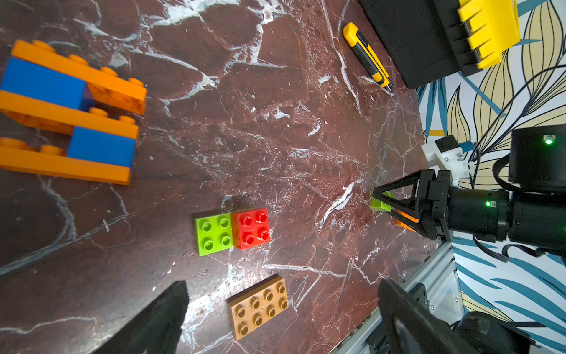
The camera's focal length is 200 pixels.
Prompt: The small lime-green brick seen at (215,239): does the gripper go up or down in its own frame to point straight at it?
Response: down

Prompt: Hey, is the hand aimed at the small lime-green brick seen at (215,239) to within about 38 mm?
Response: No.

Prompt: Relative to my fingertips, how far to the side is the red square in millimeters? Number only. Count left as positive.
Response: 29

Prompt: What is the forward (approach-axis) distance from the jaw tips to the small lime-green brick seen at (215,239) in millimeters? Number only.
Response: 80

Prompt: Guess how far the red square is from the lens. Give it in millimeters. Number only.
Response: 185

